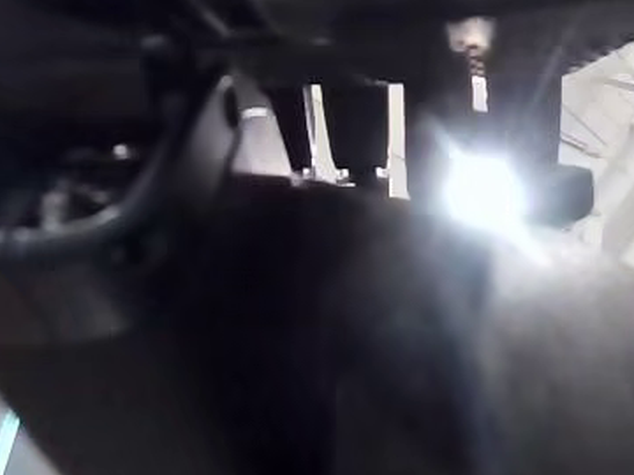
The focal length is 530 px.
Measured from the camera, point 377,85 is 3 inches away.
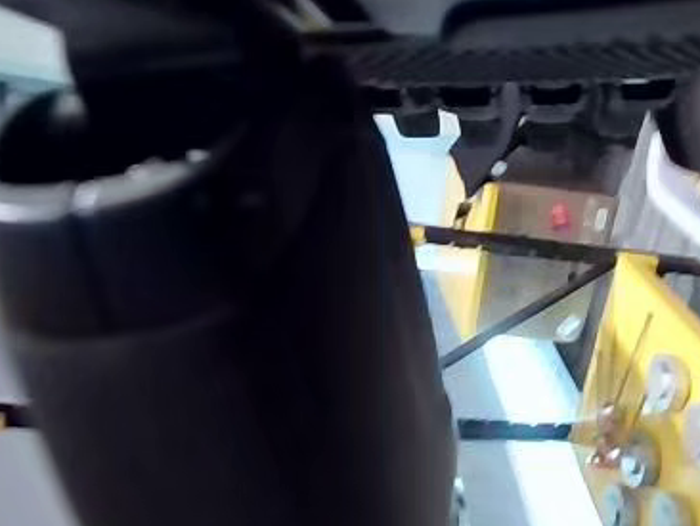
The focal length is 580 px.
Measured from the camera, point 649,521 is 35 inches away.
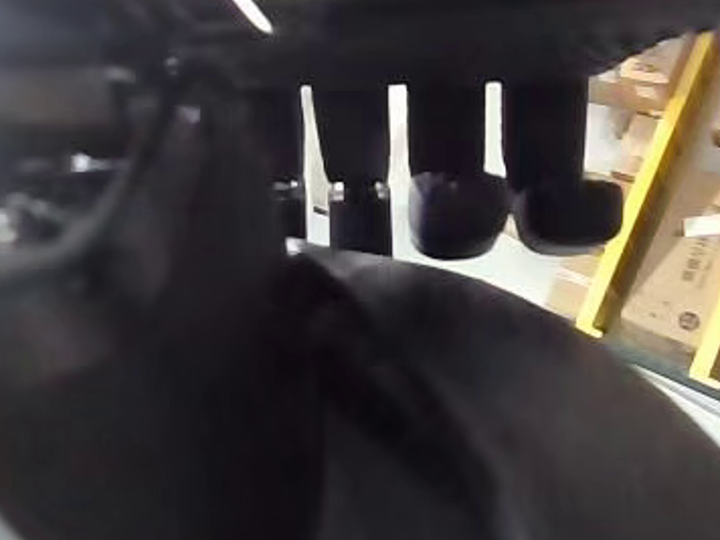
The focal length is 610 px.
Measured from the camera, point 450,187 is 5 inches away.
